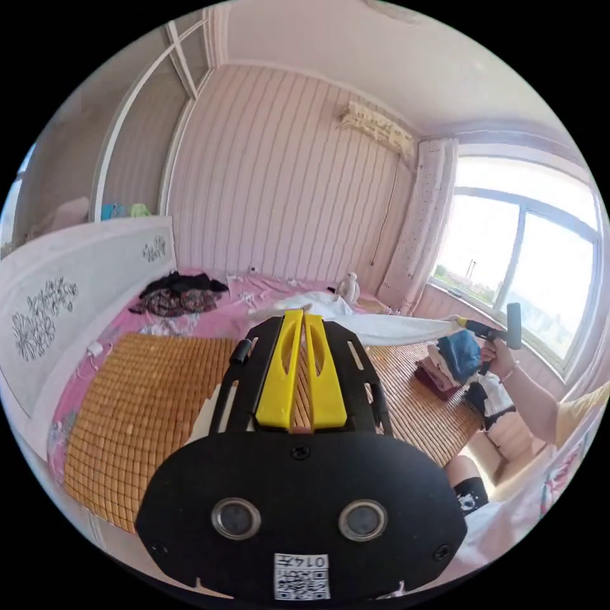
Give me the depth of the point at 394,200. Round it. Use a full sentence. The depth of the point at 394,200 is 219 centimeters.
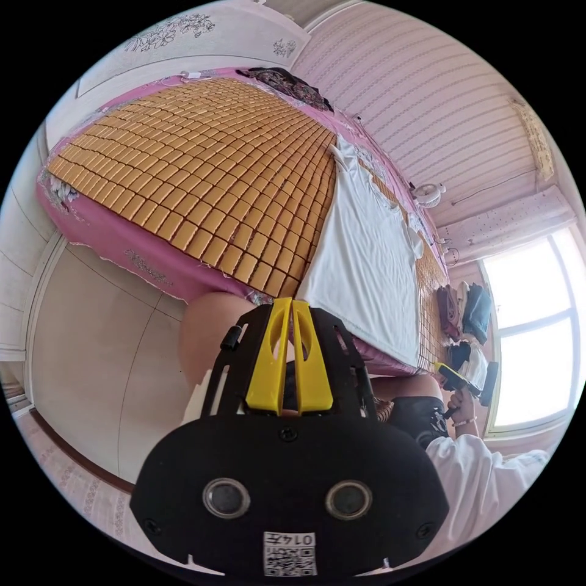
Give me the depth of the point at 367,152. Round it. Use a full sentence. The depth of the point at 367,152 is 91 centimeters.
